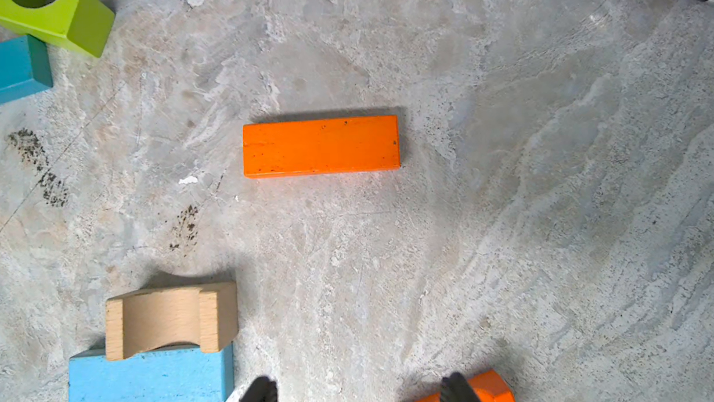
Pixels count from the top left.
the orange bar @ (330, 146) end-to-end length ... 89 millimeters
